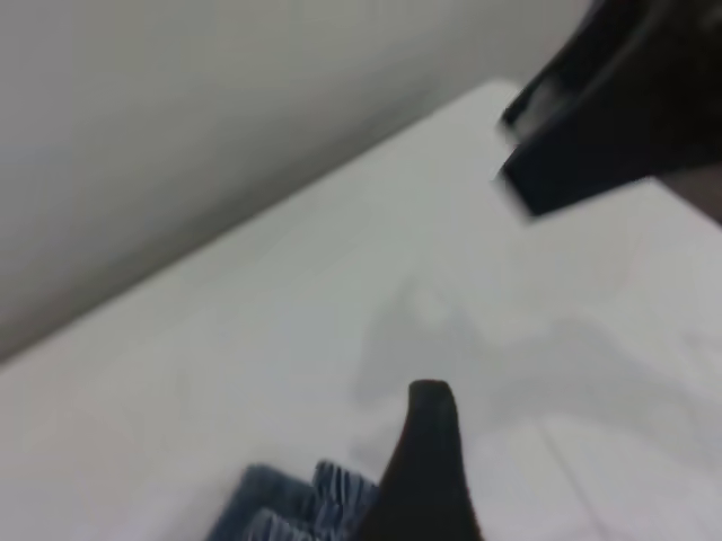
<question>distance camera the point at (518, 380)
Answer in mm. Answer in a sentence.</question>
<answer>Seen from the camera, the point at (518, 380) lies at a depth of 542 millimetres.</answer>
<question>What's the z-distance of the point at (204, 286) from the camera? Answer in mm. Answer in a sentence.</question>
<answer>From where the picture was taken, the point at (204, 286) is about 563 millimetres away.</answer>
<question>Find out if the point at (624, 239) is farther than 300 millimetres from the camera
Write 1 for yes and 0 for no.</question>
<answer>1</answer>
